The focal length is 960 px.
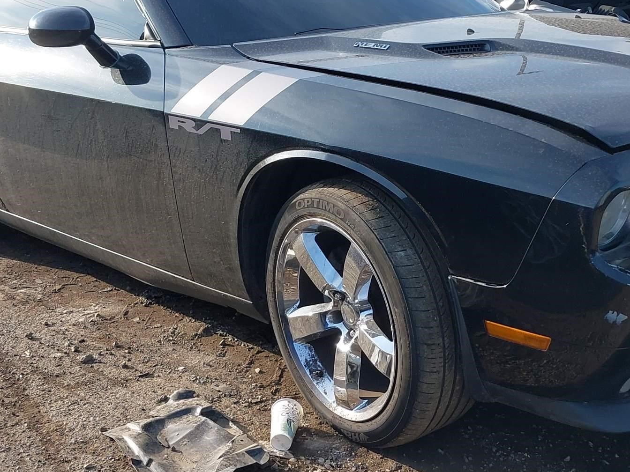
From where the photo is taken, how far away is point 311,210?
2.71 m

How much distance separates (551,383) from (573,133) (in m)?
0.61

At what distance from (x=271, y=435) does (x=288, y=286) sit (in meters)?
0.44

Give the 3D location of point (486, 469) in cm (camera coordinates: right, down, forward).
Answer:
(48, 66, 270)

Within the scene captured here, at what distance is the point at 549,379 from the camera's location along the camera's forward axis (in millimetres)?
2326

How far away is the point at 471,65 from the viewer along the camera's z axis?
2.72 meters

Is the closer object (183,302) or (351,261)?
(351,261)

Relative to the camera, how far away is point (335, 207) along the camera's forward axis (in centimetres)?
262

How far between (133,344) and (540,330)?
1.83 metres

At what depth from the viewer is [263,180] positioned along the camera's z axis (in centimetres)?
289

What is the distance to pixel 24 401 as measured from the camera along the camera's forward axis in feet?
10.7

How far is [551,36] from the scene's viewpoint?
3115 millimetres

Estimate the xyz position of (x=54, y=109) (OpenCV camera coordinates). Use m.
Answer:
(-0.97, -0.47, 3.62)

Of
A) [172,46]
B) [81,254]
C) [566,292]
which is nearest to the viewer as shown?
[566,292]

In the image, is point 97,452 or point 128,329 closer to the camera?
point 97,452

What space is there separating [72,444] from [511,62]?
68.5 inches

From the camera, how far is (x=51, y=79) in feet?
11.9

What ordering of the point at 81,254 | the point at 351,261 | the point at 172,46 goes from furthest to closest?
the point at 81,254, the point at 172,46, the point at 351,261

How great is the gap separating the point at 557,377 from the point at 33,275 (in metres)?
2.86

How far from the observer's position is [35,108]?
12.2ft

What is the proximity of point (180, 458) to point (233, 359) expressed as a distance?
70 cm

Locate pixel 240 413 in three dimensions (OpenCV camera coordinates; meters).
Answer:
(-0.23, 0.56, 3.06)

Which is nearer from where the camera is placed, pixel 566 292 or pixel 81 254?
pixel 566 292
